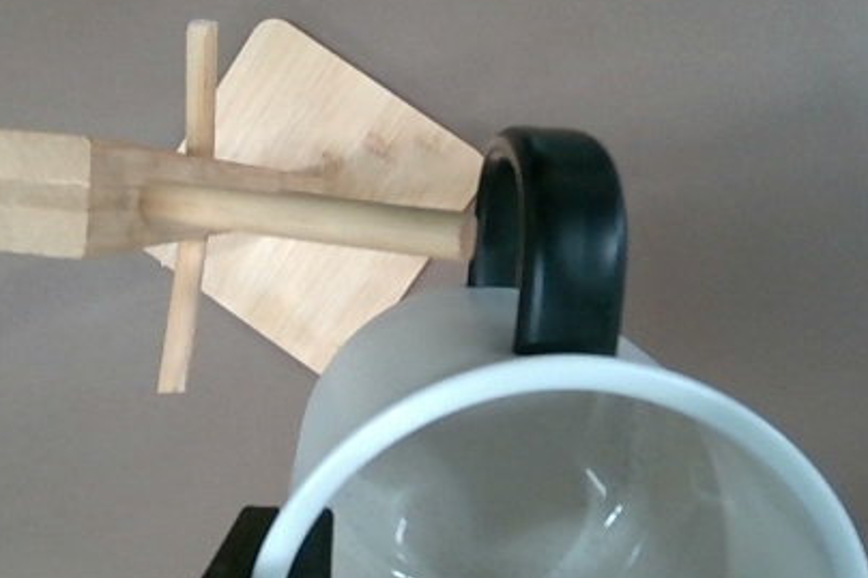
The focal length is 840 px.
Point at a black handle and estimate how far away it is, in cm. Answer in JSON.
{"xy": [548, 205], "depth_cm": 12.5}
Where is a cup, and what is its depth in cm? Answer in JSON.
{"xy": [553, 486], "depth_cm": 20.1}
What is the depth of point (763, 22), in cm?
45.9
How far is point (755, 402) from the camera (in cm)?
47.7
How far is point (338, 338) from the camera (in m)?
0.494
